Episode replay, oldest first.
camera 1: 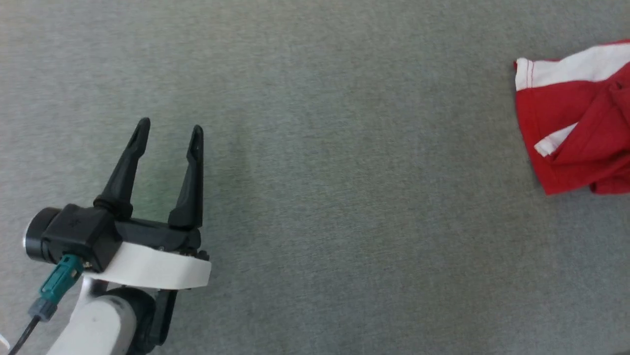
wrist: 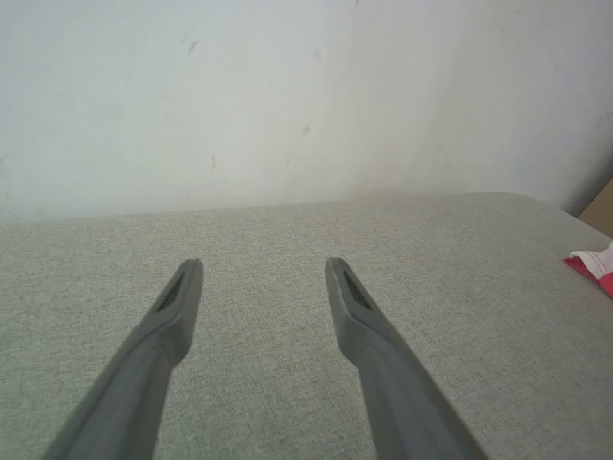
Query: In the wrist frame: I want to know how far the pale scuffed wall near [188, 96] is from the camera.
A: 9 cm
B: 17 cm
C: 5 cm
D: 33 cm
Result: D
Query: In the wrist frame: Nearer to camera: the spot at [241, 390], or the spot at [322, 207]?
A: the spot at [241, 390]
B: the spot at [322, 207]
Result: A
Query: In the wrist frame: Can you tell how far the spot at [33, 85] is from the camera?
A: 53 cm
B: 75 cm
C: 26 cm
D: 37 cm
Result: C
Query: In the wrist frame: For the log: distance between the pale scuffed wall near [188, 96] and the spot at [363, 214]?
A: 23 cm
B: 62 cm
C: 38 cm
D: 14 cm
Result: A
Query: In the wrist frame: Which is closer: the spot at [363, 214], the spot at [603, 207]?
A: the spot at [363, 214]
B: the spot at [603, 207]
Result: A
